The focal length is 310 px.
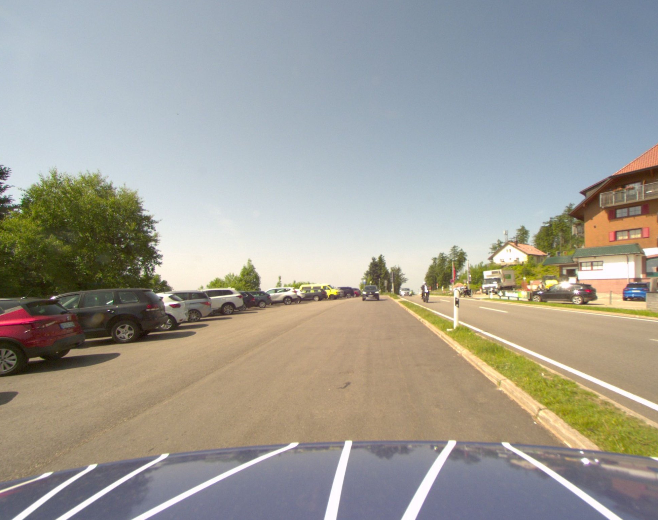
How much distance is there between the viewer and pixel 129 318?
9600mm

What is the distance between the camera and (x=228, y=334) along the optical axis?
11.0m

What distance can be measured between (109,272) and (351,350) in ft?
57.8

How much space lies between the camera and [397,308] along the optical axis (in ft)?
67.5

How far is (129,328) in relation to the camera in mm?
9593

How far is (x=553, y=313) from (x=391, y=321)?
9.06 m

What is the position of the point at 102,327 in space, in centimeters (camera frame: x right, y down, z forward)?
(-666, 205, 939)

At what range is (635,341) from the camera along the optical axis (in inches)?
292

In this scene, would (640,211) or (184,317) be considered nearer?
(184,317)

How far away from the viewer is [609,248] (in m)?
37.0

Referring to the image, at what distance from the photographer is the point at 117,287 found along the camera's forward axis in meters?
18.5

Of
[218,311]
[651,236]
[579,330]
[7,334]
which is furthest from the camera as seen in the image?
[651,236]

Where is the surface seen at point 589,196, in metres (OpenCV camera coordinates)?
(34.57, -8.21, 39.18)

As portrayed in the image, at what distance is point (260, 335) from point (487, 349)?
738 cm

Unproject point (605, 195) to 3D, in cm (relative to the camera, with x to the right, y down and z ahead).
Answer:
(3675, -839, 3915)

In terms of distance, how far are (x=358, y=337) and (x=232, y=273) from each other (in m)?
28.9

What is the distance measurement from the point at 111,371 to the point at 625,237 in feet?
174

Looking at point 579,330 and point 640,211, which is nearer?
point 579,330

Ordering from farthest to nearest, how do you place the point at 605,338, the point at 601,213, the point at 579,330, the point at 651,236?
the point at 601,213
the point at 651,236
the point at 579,330
the point at 605,338

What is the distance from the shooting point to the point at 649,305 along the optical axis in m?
11.7

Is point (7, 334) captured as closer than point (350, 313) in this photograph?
Yes

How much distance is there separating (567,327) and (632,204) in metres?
41.1

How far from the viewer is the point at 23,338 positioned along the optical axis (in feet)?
20.9
